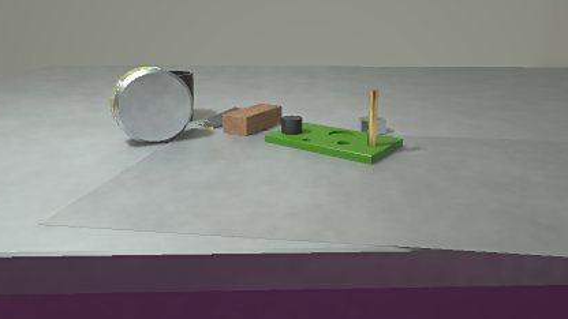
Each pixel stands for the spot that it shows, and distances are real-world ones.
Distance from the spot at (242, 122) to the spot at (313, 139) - 10 centimetres
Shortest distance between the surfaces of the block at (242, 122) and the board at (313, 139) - 3 centimetres
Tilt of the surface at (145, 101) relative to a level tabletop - 90 degrees
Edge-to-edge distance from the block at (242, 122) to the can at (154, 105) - 4 centimetres
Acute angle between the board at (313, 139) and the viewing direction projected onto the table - 52 degrees
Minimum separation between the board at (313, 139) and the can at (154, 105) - 9 centimetres
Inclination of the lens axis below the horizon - 18 degrees
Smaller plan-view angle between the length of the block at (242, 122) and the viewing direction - 30 degrees
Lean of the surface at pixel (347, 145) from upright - 85 degrees
